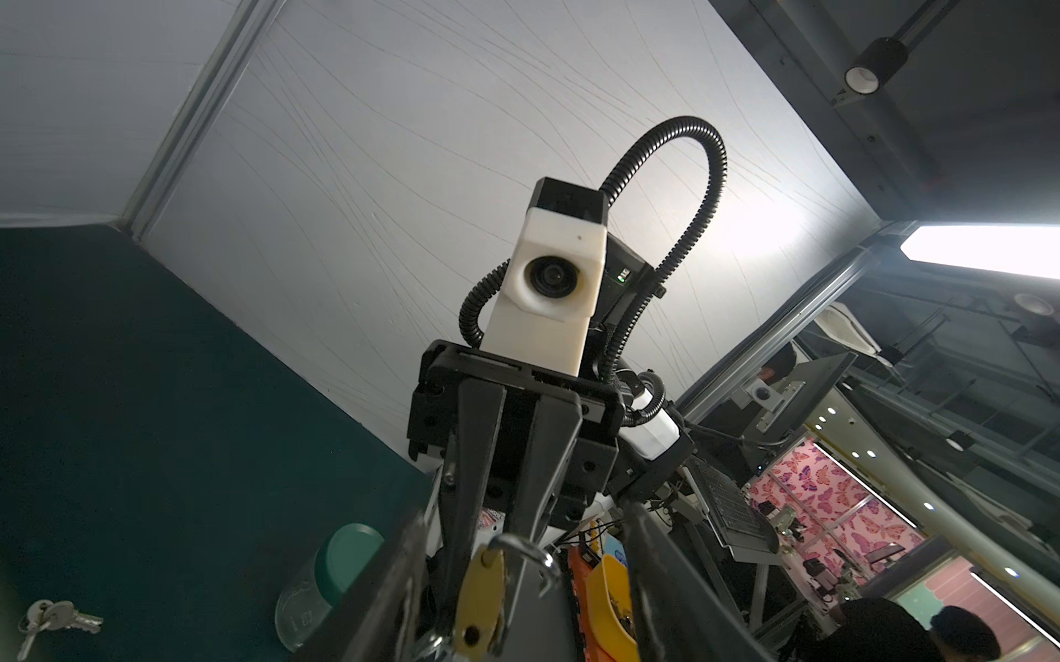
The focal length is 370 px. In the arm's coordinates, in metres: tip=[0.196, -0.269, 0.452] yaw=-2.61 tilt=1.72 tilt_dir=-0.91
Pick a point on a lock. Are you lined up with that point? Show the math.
Lock: at (481, 605)
Spot straight below the gripper: below the image
Gap right in the image ≈ 0.009 m
Gap up in the image ≈ 0.003 m
Image right, in the arm's axes = (cos(yaw), sin(yaw)) = (cos(-2.61), sin(-2.61)) = (-0.862, -0.507)
Image up, in the arm's axes = (-sin(yaw), cos(yaw)) = (0.507, -0.862)
Move = gap right × image right + gap up × image up = 0.009 × (-0.862, -0.507) + 0.003 × (0.507, -0.862) = (-0.006, -0.007) m
New position = tip + move = (0.196, -0.269) + (-0.006, -0.007) = (0.190, -0.276) m
Length of the move = √((-0.006)² + (-0.007)²) = 0.009 m
Lined up (within 0.02 m)? 0.009 < 0.02, so yes
